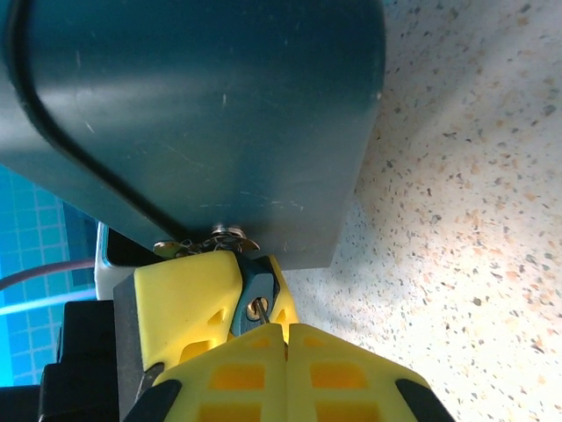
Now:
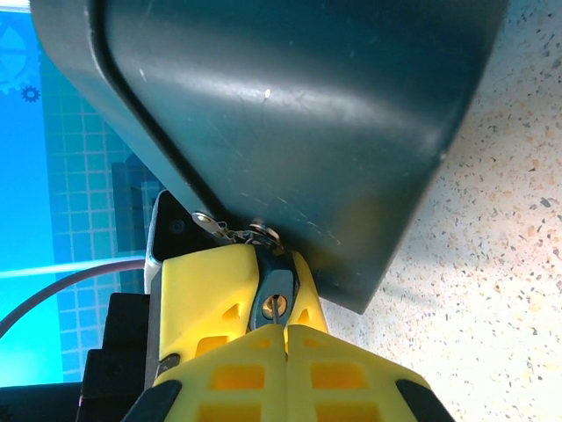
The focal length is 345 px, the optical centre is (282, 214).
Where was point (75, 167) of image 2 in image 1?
[24, 205]
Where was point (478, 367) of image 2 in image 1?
[374, 330]
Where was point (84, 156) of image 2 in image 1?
[34, 192]
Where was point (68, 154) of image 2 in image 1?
[16, 192]
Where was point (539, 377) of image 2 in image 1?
[410, 323]
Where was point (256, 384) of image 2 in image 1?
on the gripper
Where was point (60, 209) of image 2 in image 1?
[9, 248]
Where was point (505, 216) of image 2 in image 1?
[369, 184]
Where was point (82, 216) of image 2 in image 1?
[34, 253]
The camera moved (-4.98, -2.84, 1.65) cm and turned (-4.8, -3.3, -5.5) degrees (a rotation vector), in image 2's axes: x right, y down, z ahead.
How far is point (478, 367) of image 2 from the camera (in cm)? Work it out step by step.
In image 1: (374, 330)
Lens distortion: small
Without the rotation = (374, 330) rotated by (4.8, 3.3, 5.5) degrees = (383, 309)
Parallax in x = 383 - 478 = -95 px
Pixels from centre = 383 - 282 = 101 px
Depth = (focal length * move right - pixels from centre * move ahead) / parallax = (345 * (-4.98) - 101 * 1.65) / (-95) = (-1718.1 - 166.65) / (-95) = -1884.75 / (-95) = 19.8 cm
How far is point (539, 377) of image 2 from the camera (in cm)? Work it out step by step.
In image 1: (410, 323)
Lens distortion: small
Without the rotation = (410, 323) rotated by (4.8, 3.3, 5.5) degrees = (420, 307)
Parallax in x = 420 - 539 = -119 px
Pixels from centre = 420 - 282 = 138 px
Depth = (focal length * move right - pixels from centre * move ahead) / parallax = (345 * (-4.98) - 138 * 1.65) / (-119) = (-1718.1 - 227.7) / (-119) = -1945.8 / (-119) = 16.4 cm
